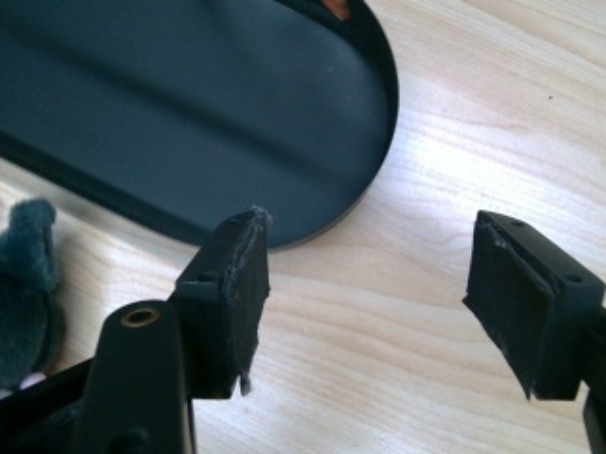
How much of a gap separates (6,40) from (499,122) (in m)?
0.277

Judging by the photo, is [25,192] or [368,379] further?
[25,192]

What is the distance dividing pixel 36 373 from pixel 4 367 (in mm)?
16

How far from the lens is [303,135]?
0.222m

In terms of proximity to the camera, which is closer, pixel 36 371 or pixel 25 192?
pixel 36 371

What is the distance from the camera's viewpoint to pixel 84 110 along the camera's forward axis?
9.16 inches

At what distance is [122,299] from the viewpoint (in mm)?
221

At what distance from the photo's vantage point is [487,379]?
0.203 meters

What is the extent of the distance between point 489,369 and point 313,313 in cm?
9.5

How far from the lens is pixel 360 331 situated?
0.210m

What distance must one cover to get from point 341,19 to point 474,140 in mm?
99

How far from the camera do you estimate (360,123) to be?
22.1 cm

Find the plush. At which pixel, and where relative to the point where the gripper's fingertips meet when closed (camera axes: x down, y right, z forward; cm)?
(0, 284), offset (1.9, -15.0, 8.0)

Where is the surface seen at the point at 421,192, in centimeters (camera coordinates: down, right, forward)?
(-1.9, 6.4, 21.7)

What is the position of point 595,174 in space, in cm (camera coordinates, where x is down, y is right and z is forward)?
(-2.9, 16.0, 21.1)

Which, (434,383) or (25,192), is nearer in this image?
(434,383)

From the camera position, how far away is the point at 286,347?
21.2 cm

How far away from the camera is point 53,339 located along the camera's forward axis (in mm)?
206
